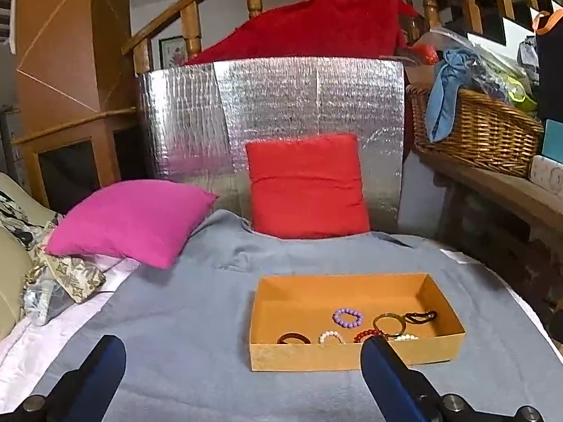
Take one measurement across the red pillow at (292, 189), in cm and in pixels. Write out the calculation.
Physical span ≈ 39.7 cm
Endpoints: (250, 193), (362, 183)
Apparent span = √((362 − 250)² + (193 − 183)²) = 112 px
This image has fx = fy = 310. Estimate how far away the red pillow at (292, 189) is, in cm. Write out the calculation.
Depth = focal length × physical span / apparent span = 310 × 39.7 / 112 = 109.9 cm
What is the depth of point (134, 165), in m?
1.164
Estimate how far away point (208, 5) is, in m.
2.498
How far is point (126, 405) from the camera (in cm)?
42.7
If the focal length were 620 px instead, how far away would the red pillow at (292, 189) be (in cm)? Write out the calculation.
Depth = focal length × physical span / apparent span = 620 × 39.7 / 112 = 219.8 cm
